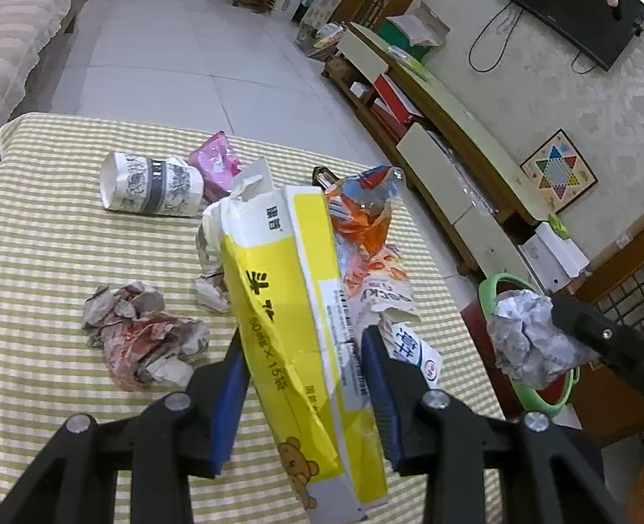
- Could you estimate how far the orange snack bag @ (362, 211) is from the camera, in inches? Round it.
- 12 in.
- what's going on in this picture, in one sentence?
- robot grippers are over a checkered tablecloth scattered with wrappers and a paper cup, and one at the right holds a crumpled silvery wrapper by a green-rimmed bin.
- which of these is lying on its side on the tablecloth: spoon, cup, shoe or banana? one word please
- cup
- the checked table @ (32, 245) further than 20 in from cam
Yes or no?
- No.
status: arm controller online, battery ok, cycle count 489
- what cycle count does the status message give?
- 489 cycles
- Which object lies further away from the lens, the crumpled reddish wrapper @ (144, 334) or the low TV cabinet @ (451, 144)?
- The low TV cabinet.
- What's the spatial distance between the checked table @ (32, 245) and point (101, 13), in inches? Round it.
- 84 in.
